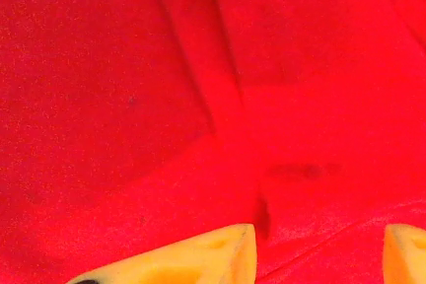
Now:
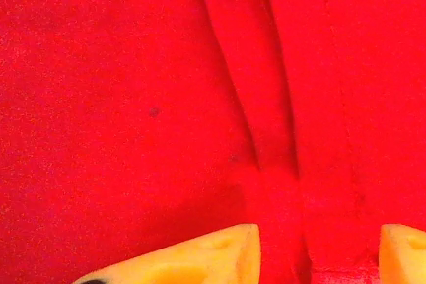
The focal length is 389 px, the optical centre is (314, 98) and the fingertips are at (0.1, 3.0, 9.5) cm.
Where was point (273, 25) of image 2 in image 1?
[225, 36]
